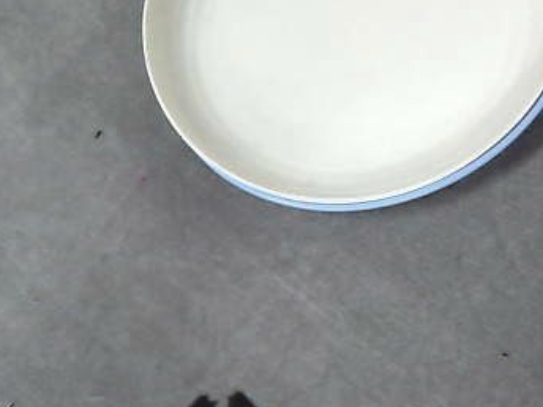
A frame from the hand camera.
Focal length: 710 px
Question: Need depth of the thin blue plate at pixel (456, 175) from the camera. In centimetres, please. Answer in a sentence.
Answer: From the viewpoint of this photo, the thin blue plate at pixel (456, 175) is 31.8 cm away.

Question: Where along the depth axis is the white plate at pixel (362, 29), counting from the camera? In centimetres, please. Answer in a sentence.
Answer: The depth of the white plate at pixel (362, 29) is 37.5 cm.

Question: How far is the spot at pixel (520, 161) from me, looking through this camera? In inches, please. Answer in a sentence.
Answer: The camera is separated from the spot at pixel (520, 161) by 13.2 in.

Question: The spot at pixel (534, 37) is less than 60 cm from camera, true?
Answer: Yes

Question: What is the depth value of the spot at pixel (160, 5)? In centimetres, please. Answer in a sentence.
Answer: The spot at pixel (160, 5) is at a depth of 39.1 cm.

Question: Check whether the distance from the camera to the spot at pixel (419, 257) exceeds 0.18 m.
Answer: Yes

